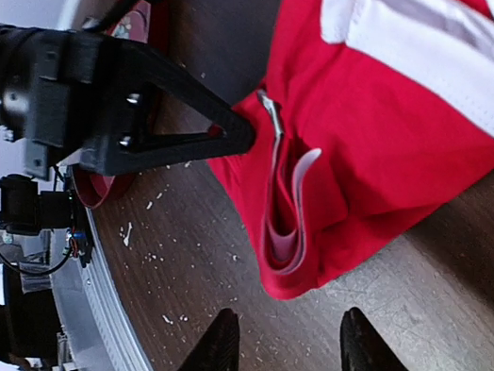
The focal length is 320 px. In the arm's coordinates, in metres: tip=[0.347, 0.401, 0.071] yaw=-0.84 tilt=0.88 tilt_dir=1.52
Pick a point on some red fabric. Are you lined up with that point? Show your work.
Red fabric: at (403, 153)
Spot straight below the gripper: (368, 287)
Error right in the picture ≈ 0.024 m
Error up in the picture ≈ 0.057 m
Picture right, in the arm's axes = (cos(yaw), sin(yaw)) = (cos(-0.84), sin(-0.84)) = (0.667, -0.745)
Picture up, in the arm's axes = (-sin(yaw), cos(yaw)) = (0.745, 0.667)
Move = error right × picture right + error up × picture up = 0.024 × (0.667, -0.745) + 0.057 × (0.745, 0.667) = (0.058, 0.020) m
Target = tip + move = (0.347, 0.401) + (0.058, 0.020) = (0.405, 0.421) m
Length of the move = √(0.058² + 0.020²) = 0.061 m
Lined up (within 0.02 m)? 0.061 ≥ 0.02, so no
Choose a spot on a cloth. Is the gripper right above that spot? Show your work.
Cloth: at (413, 68)
Spot straight below the gripper: (368, 287)
Error right in the picture ≈ 0.033 m
Error up in the picture ≈ 0.087 m
Picture right, in the arm's axes = (cos(yaw), sin(yaw)) = (cos(-0.84), sin(-0.84)) = (0.667, -0.745)
Picture up, in the arm's axes = (-sin(yaw), cos(yaw)) = (0.745, 0.667)
Move = error right × picture right + error up × picture up = 0.033 × (0.667, -0.745) + 0.087 × (0.745, 0.667) = (0.087, 0.033) m
Target = tip + move = (0.347, 0.401) + (0.087, 0.033) = (0.434, 0.434) m
Length of the move = √(0.087² + 0.033²) = 0.093 m
Lined up (within 0.02 m)? 0.093 ≥ 0.02, so no
